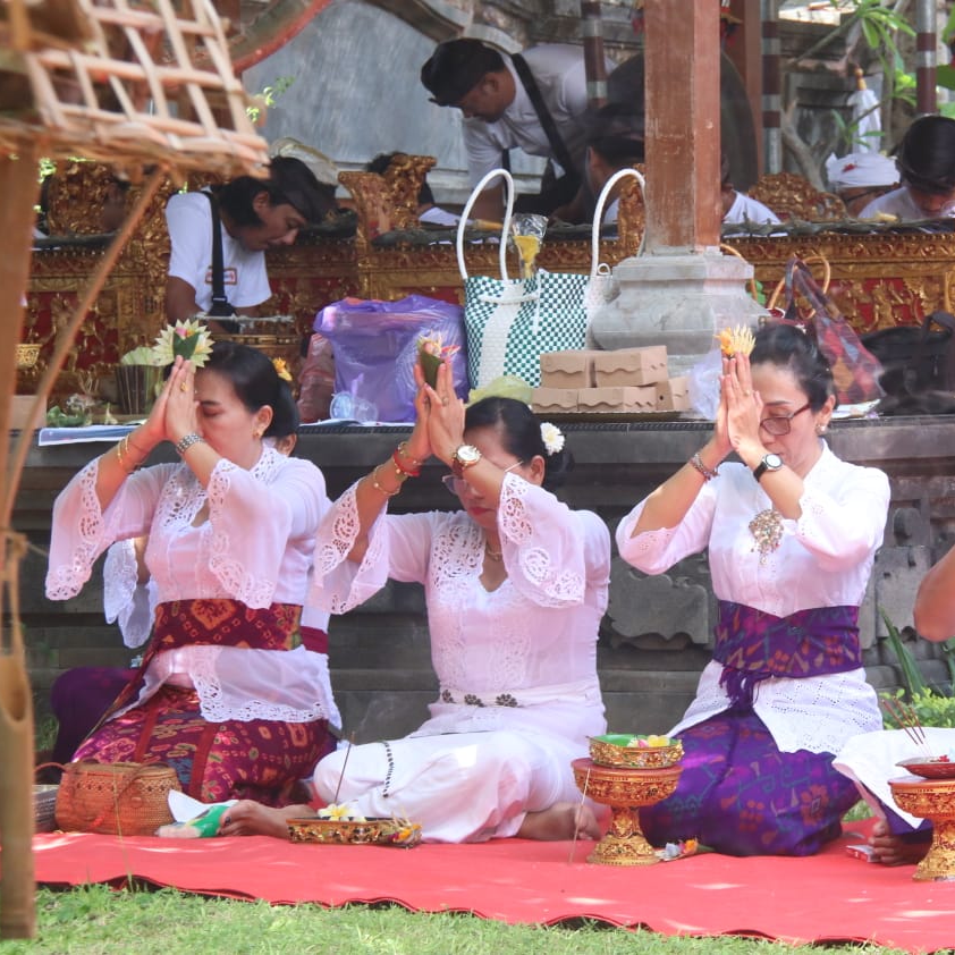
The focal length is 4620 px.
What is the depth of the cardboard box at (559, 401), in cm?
1327.9
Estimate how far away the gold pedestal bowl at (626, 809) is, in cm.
993.6
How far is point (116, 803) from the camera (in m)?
10.84
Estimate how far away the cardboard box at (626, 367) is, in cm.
1310.0
